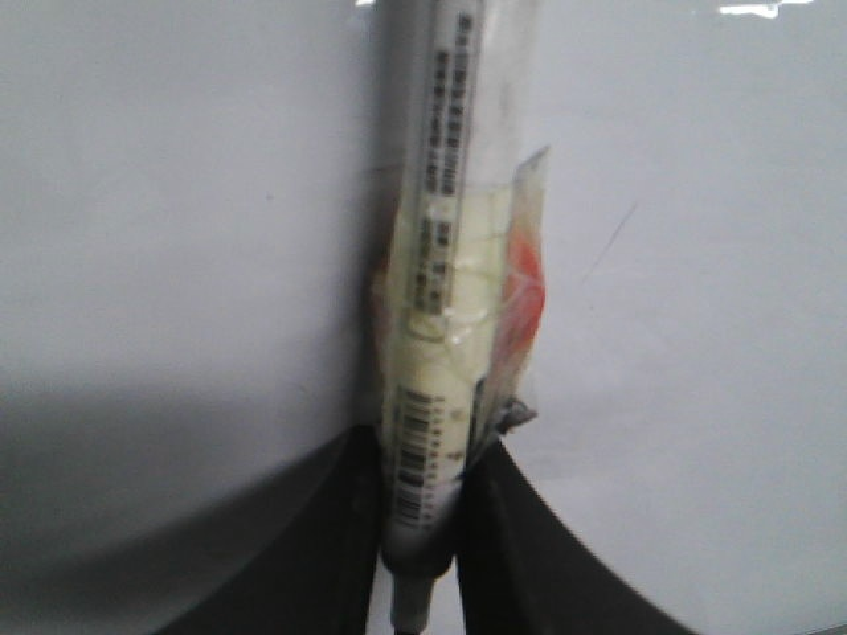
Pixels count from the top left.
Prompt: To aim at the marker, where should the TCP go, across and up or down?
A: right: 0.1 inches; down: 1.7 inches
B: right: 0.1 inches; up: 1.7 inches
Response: B: right: 0.1 inches; up: 1.7 inches

